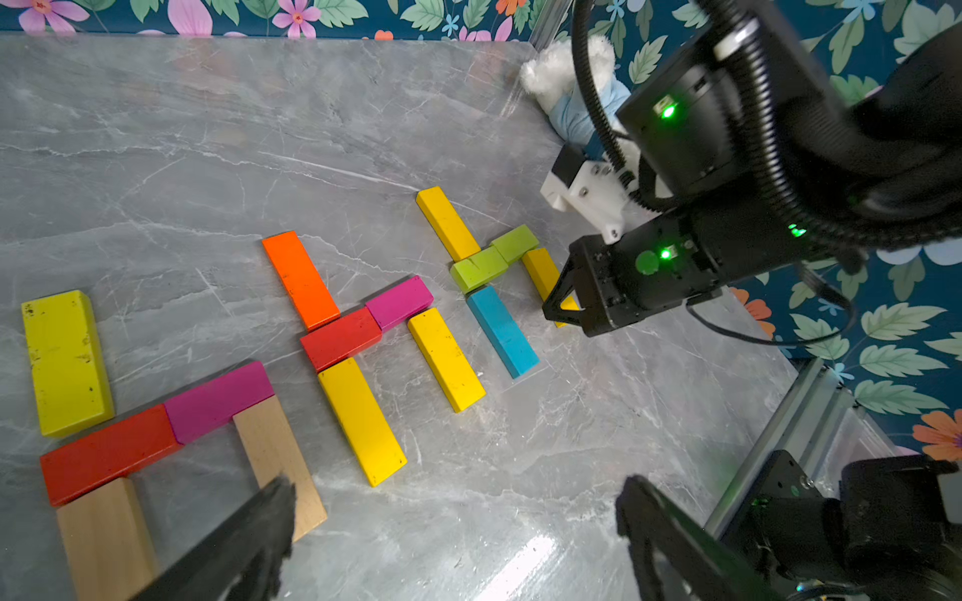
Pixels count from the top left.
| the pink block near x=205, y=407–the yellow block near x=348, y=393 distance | 3.7 inches |
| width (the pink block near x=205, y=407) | 1.2 inches |
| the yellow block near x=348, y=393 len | 3.5 inches |
